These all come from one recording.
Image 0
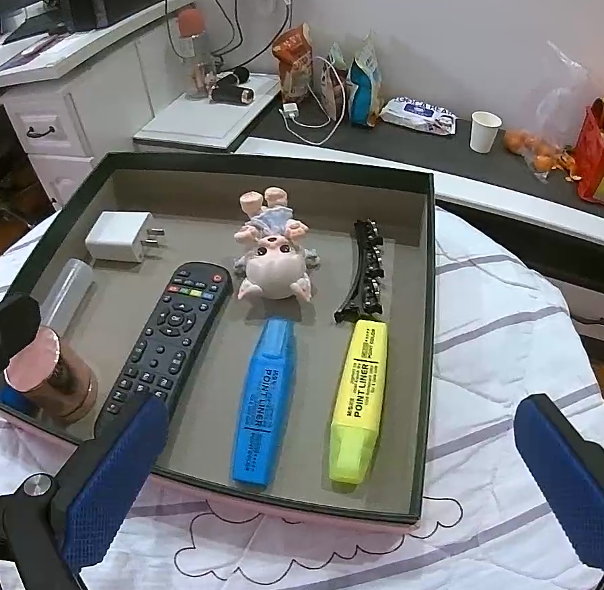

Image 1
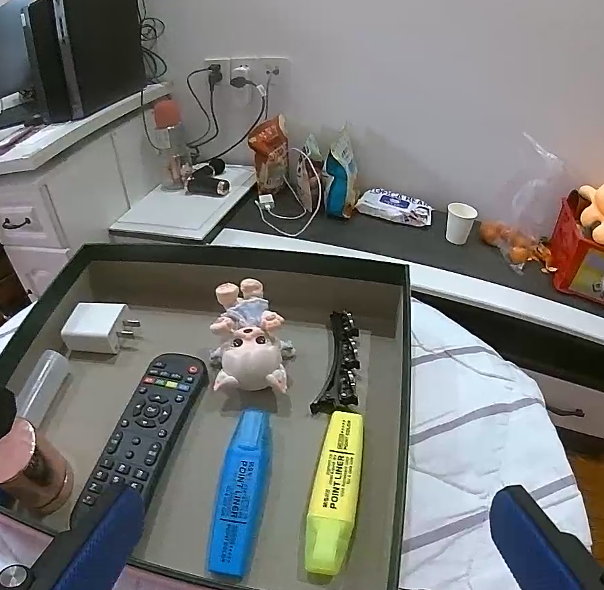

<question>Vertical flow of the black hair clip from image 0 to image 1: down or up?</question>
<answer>down</answer>
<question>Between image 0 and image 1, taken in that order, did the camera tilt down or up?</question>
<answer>up</answer>
